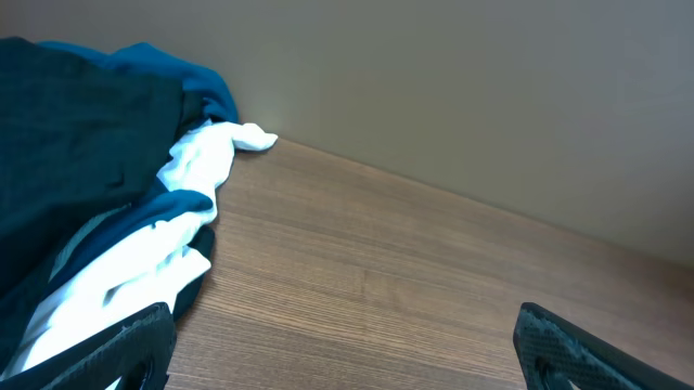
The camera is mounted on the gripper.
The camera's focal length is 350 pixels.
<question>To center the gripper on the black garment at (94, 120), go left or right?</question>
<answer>left</answer>
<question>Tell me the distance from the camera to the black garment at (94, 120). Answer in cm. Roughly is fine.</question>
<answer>approx. 35 centimetres</answer>
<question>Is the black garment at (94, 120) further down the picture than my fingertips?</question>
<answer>no</answer>
